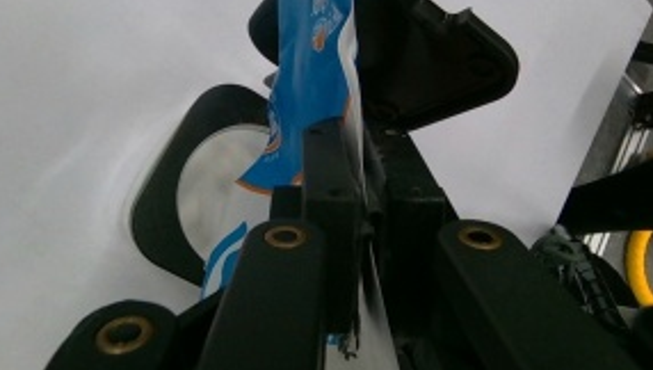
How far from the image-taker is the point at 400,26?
5.67 inches

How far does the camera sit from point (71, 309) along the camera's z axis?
230mm

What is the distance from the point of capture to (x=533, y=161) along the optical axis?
0.363 meters

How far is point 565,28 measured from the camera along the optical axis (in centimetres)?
38.6

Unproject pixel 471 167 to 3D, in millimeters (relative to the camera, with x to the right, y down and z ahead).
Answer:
(97, -12, 338)

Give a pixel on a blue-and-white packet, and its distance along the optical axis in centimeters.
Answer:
(309, 51), 12.3 centimeters

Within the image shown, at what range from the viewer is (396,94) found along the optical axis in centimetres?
17.4

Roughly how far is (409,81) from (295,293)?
4.52 inches

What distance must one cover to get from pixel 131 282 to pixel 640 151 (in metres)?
1.558

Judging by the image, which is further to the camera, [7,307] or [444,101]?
[7,307]

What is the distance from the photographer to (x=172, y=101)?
0.833 ft

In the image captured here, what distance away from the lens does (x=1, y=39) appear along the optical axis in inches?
8.66

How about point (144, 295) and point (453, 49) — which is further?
point (144, 295)

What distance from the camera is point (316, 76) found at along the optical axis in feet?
0.410

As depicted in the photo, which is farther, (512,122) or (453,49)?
(512,122)

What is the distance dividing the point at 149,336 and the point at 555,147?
370 mm

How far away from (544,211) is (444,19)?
0.870 ft

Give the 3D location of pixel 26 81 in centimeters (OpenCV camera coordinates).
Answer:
(-14.2, -4.9, 22.4)
